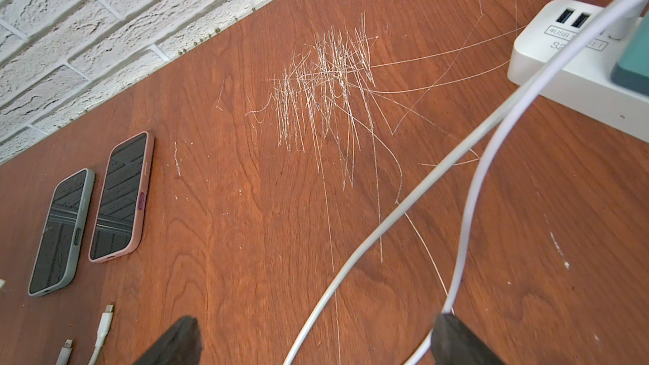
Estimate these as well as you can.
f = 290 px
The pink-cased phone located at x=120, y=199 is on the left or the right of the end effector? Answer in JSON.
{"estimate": "left"}
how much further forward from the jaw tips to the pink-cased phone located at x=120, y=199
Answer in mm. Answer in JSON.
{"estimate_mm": 246}
